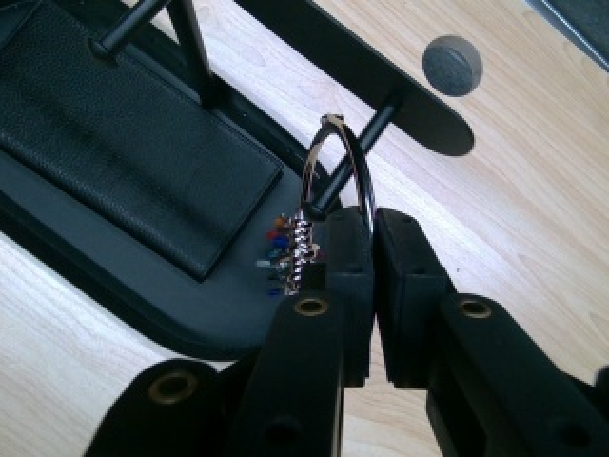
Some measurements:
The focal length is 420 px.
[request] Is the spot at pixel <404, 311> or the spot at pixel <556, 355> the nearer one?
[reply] the spot at pixel <404, 311>
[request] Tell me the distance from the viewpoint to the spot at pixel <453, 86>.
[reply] approx. 12.3in
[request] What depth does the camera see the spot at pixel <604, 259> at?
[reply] approx. 12.4in
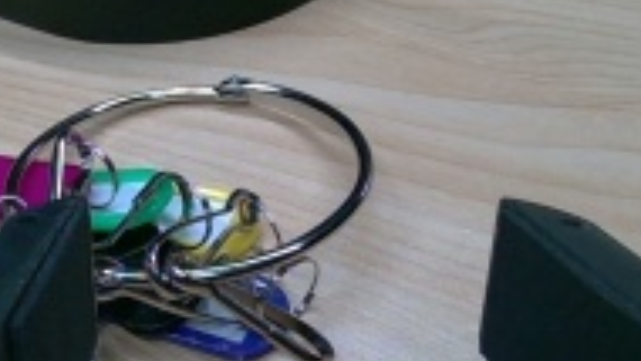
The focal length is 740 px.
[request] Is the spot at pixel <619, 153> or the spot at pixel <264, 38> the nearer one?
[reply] the spot at pixel <619, 153>
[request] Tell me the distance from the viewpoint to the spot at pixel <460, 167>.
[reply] approx. 7.6in
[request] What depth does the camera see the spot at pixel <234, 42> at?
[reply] approx. 9.1in
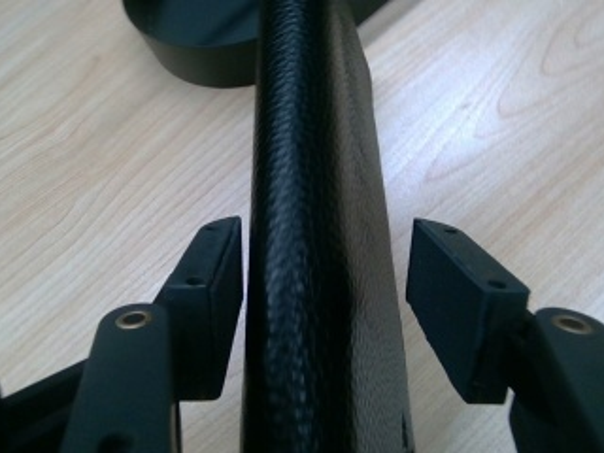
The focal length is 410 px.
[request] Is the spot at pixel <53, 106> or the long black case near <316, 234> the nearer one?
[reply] the long black case near <316, 234>
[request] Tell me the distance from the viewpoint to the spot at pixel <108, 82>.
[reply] approx. 10.2in
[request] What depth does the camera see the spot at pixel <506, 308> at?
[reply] approx. 2.9in
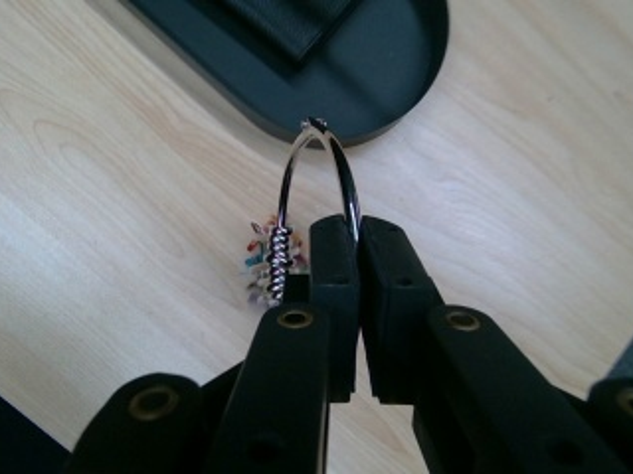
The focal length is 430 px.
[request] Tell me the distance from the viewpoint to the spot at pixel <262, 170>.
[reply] approx. 11.1in
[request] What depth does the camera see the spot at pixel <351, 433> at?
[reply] approx. 11.0in
